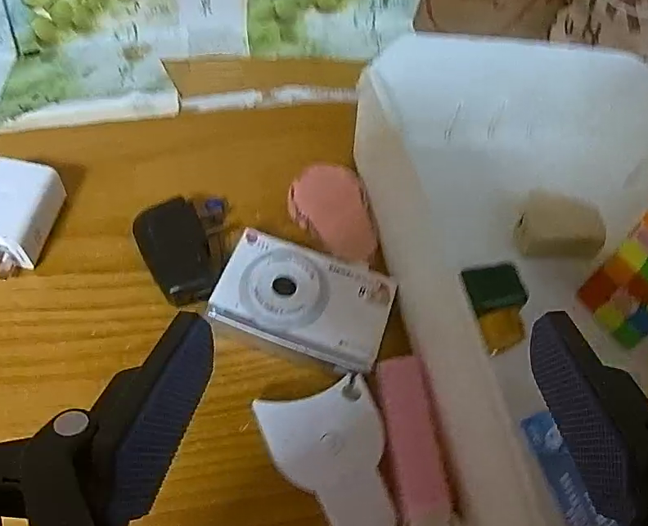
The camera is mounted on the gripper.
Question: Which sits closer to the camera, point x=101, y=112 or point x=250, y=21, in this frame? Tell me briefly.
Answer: Point x=101, y=112, it seems.

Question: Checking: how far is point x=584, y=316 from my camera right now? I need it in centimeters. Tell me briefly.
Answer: Around 28.8 centimeters.

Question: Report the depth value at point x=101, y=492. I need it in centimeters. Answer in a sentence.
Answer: Point x=101, y=492 sits about 7.0 centimeters away.

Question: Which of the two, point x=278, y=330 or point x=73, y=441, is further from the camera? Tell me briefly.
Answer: Probably point x=278, y=330.

